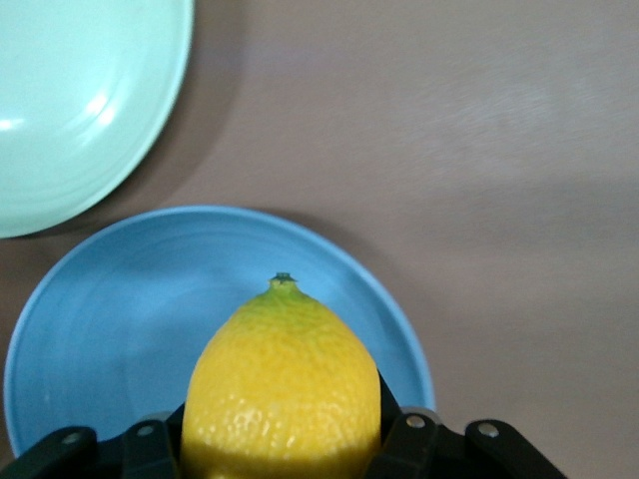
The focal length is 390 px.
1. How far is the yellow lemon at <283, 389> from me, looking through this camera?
I'd say 9.7 centimeters.
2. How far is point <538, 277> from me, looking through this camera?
I'd say 18.4 centimeters.
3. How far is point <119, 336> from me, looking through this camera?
I'd say 19.9 centimeters.
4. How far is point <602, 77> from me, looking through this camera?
I'd say 17.0 centimeters.
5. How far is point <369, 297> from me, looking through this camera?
I'd say 18.6 centimeters.
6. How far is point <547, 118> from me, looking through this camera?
I'd say 17.4 centimeters.
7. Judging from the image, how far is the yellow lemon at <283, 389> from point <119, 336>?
14.1 centimeters
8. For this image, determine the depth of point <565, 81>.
17.1 centimeters from the camera.
